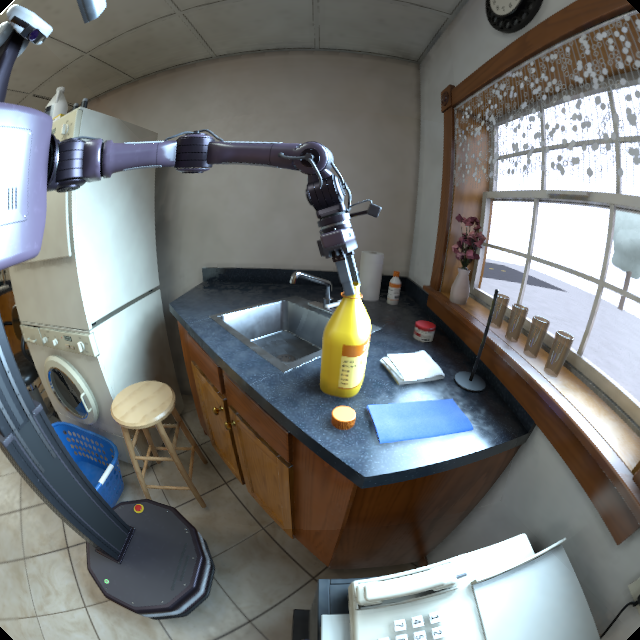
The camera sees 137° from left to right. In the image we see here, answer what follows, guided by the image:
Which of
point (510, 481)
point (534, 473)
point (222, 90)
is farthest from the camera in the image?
point (222, 90)

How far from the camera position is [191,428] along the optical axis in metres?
1.529

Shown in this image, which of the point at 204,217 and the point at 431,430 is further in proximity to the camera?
the point at 204,217

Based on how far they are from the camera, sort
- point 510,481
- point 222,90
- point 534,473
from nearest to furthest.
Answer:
1. point 534,473
2. point 510,481
3. point 222,90

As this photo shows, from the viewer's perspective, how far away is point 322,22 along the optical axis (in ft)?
2.305

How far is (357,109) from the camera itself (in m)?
1.125

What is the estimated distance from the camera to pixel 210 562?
27.29 inches

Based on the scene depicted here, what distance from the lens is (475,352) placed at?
0.740 metres

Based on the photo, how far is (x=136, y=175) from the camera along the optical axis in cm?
95.1

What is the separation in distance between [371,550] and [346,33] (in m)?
2.279

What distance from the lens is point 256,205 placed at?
1341 mm

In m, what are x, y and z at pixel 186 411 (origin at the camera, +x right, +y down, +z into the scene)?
(-0.955, 0.655, 1.671)

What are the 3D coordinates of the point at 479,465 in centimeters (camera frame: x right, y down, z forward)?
(38.2, 34.9, 49.4)

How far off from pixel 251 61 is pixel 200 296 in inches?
55.48

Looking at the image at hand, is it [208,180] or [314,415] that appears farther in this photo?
[208,180]

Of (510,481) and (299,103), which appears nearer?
(510,481)

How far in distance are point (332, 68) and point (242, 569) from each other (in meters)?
2.516

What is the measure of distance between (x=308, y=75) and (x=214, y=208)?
3.110 feet

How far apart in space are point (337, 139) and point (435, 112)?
21.20 inches

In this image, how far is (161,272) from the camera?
1478 millimetres

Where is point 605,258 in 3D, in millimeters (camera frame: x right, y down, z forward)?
(668, -144, 353)

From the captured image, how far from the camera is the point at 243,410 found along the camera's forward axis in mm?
745

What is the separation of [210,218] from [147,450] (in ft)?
4.506
